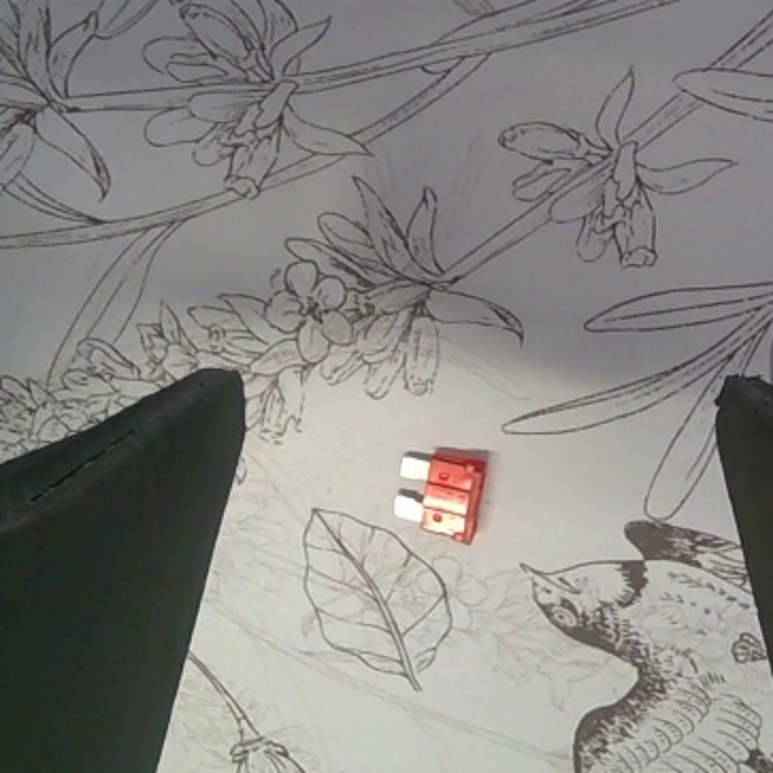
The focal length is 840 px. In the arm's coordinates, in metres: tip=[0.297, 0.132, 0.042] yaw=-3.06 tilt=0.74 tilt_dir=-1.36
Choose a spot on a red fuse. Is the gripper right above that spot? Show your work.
Red fuse: pixel (450, 473)
Spot straight below the gripper: (485, 352)
Error right in the image ≈ -0.008 m
Error up in the image ≈ -0.027 m
Image right, in the arm's axes = (cos(yaw), sin(yaw)) = (cos(-3.06), sin(-3.06)) = (-0.997, -0.082)
Image up, in the arm's axes = (-sin(yaw), cos(yaw)) = (0.082, -0.997)
Move = error right × image right + error up × image up = -0.008 × (-0.997, -0.082) + (-0.027) × (0.082, -0.997) = (0.006, 0.028) m
New position = tip + move = (0.297, 0.132) + (0.006, 0.028) = (0.303, 0.160) m
Distance to move = √(0.006² + 0.028²) = 0.029 m
Lined up (within 0.02 m)? 0.029 ≥ 0.02, so no
